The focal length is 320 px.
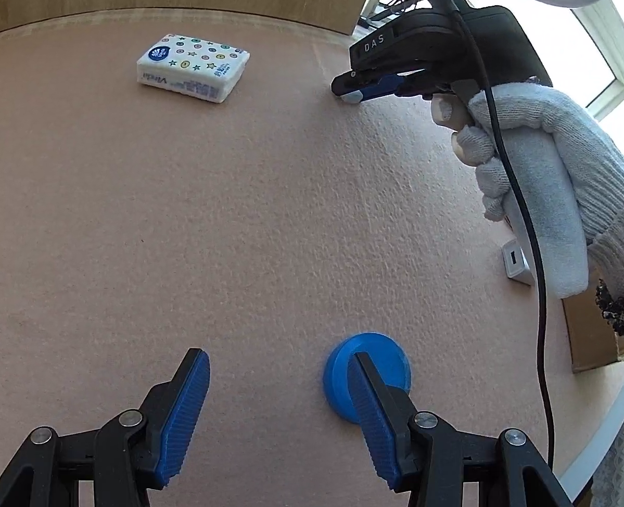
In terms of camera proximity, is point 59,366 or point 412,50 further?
point 412,50

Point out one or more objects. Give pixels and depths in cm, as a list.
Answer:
- blue round lid [391, 363]: 16.6 cm
- white tissue pack [193, 66]: 19.2 cm

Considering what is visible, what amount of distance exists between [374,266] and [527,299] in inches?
7.28

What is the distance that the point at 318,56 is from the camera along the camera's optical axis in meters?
0.304

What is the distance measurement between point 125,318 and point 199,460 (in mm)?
78

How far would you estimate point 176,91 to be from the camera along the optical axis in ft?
0.693

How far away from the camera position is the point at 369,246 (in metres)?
0.209

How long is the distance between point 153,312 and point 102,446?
94 mm

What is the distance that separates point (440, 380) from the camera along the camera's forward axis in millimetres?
186

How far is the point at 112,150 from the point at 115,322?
0.374 feet

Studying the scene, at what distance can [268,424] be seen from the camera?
0.458 feet

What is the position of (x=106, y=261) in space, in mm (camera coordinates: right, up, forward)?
(-107, -3, 143)

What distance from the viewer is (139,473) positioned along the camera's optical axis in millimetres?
55

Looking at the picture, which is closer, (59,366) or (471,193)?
(59,366)

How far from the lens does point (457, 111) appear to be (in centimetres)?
17.9

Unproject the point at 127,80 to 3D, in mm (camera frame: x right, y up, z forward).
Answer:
(-145, 145, 202)

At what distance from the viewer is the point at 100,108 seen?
0.182 metres

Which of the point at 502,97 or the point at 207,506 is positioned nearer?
the point at 207,506
